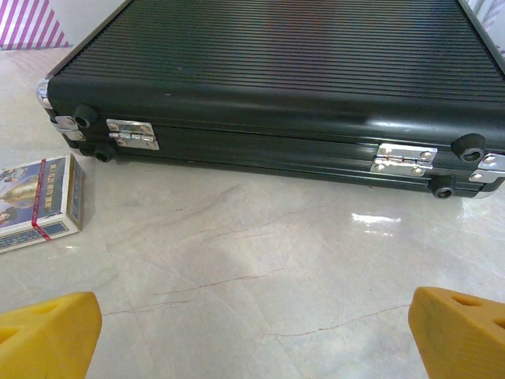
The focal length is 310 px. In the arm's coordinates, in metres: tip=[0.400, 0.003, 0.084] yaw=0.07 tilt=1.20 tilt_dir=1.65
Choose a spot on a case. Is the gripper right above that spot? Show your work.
Case: at (276, 72)
Spot straight below the gripper: (256, 368)
Offset right in the picture ≈ 0.017 m
Offset up in the picture ≈ 0.152 m
Picture right, in the arm's axes = (cos(yaw), sin(yaw)) = (cos(0.07), sin(0.07)) = (0.998, 0.070)
Picture up, in the arm's axes = (-sin(yaw), cos(yaw)) = (-0.070, 0.998)
Move = offset right · picture right + offset up · picture up = 0.017 · (0.998, 0.070) + 0.152 · (-0.070, 0.998) = (0.006, 0.153) m
Target = tip + move = (0.400, 0.003) + (0.006, 0.153) = (0.406, 0.156) m
Length of the move = √(0.006² + 0.153²) = 0.153 m
Lined up (within 0.02 m)? 0.153 ≥ 0.02, so no
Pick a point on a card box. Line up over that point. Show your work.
Card box: at (35, 201)
Spot straight below the gripper: (256, 368)
Offset right in the picture ≈ -0.137 m
Offset up in the picture ≈ 0.089 m
Picture right, in the arm's axes = (cos(yaw), sin(yaw)) = (cos(0.07), sin(0.07)) = (0.998, 0.070)
Picture up, in the arm's axes = (-sin(yaw), cos(yaw)) = (-0.070, 0.998)
Move = offset right · picture right + offset up · picture up = -0.137 · (0.998, 0.070) + 0.089 · (-0.070, 0.998) = (-0.143, 0.079) m
Target = tip + move = (0.400, 0.003) + (-0.143, 0.079) = (0.257, 0.082) m
Length of the move = √((-0.143)² + 0.079²) = 0.163 m
Already lined up (within 0.02 m)? 0.163 ≥ 0.02, so no
